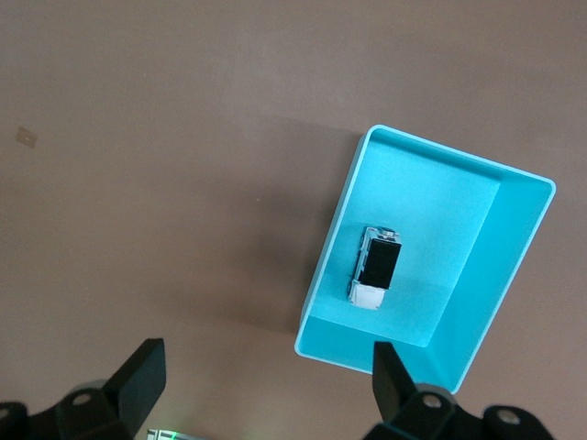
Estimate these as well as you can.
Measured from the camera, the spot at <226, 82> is 50 centimeters away.
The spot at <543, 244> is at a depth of 54 centimeters.
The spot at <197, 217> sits 54 centimeters from the camera.
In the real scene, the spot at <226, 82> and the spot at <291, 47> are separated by 10 centimeters, point to point.
